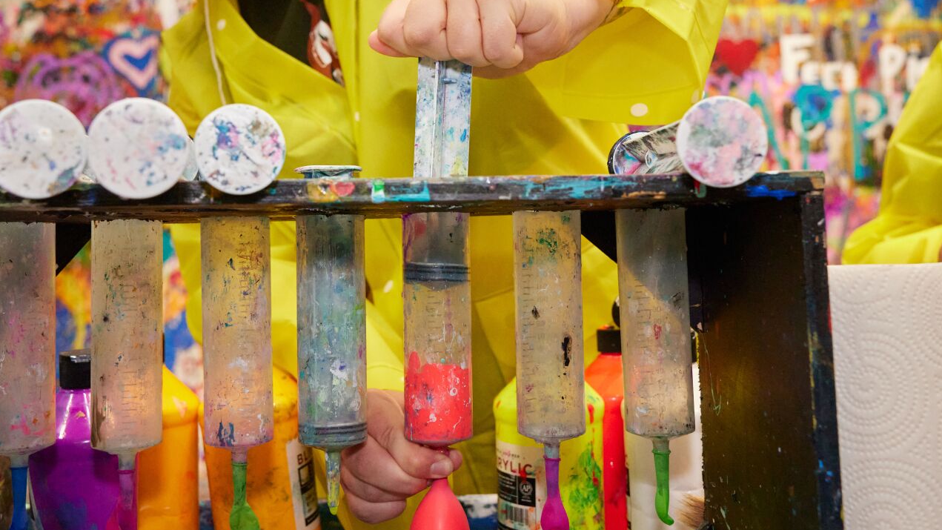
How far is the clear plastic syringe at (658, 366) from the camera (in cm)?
77.7
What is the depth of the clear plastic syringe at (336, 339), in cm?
75.7
